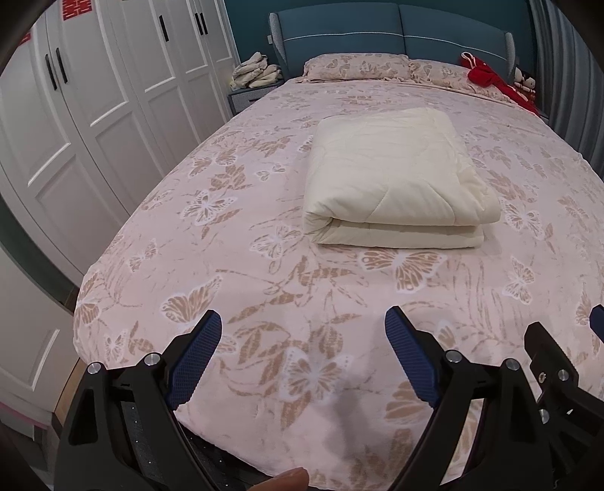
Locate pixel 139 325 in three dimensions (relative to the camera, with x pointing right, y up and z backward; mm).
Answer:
(-228, -112, -252)

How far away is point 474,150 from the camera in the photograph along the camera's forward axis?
17.03 inches

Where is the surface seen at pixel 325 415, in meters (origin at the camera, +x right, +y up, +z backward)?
(0.022, -0.156, -0.170)

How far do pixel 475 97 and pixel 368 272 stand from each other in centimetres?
137.8

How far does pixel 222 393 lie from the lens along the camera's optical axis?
0.192 m

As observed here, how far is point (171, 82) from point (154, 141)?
0.417 meters

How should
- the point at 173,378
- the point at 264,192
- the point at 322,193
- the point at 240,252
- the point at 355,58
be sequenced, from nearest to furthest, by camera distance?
the point at 173,378, the point at 322,193, the point at 240,252, the point at 264,192, the point at 355,58

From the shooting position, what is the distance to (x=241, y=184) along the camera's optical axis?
0.450 meters

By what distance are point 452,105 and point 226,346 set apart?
1.099 metres

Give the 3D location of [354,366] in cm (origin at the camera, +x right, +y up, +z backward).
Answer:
(5.1, -11.8, -19.9)

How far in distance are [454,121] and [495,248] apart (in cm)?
56.1

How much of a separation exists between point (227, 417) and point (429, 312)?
0.240 metres

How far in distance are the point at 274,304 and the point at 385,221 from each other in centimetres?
15.7

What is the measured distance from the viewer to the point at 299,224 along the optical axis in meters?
0.346

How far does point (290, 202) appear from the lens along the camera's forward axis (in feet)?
1.268

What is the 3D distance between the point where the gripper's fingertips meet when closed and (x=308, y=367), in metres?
0.114

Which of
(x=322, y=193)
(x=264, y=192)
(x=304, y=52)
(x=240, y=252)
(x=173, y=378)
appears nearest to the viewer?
(x=173, y=378)

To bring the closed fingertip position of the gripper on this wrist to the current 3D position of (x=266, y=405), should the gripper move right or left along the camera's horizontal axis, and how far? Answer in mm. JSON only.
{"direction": "left", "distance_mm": 34}

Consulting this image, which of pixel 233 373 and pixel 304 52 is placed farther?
pixel 304 52

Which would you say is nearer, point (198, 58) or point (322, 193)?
point (322, 193)

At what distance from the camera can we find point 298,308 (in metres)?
0.253

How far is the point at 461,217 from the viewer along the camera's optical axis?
0.213 m

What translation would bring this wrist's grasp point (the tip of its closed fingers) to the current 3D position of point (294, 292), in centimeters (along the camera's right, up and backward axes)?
(-0.8, -2.1, -13.8)

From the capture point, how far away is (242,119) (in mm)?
774

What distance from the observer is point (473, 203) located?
0.665ft

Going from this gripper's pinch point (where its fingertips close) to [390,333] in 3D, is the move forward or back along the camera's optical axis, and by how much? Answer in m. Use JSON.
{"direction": "back", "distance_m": 0.026}

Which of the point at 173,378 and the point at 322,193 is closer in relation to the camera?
the point at 173,378
